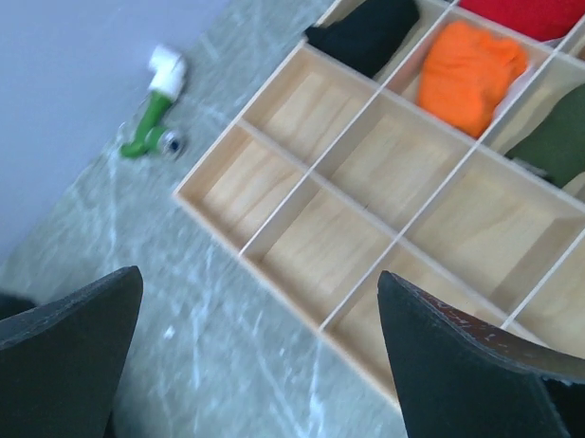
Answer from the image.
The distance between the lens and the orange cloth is 0.387 m.
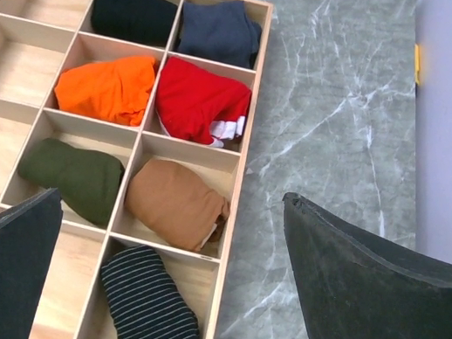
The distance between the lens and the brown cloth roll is 0.370 m.
